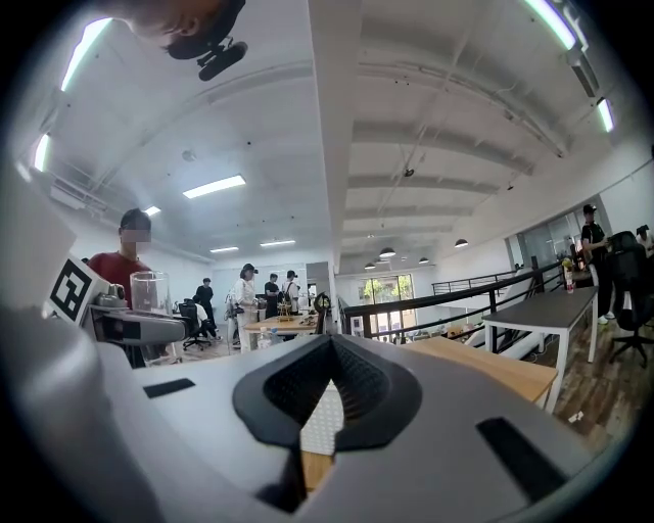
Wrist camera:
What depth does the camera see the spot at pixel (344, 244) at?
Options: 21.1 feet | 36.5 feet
21.1 feet

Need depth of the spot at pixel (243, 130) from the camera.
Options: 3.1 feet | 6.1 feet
6.1 feet

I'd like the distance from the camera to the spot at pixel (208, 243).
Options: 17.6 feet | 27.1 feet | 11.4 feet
17.6 feet

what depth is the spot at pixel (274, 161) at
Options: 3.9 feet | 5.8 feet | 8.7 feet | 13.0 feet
8.7 feet

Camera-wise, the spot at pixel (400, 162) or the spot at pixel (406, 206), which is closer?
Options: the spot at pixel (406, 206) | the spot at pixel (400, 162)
the spot at pixel (400, 162)

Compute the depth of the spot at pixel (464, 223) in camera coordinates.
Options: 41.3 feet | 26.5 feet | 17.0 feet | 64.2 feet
17.0 feet

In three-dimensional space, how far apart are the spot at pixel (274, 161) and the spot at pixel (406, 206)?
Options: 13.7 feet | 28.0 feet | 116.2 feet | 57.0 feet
13.7 feet

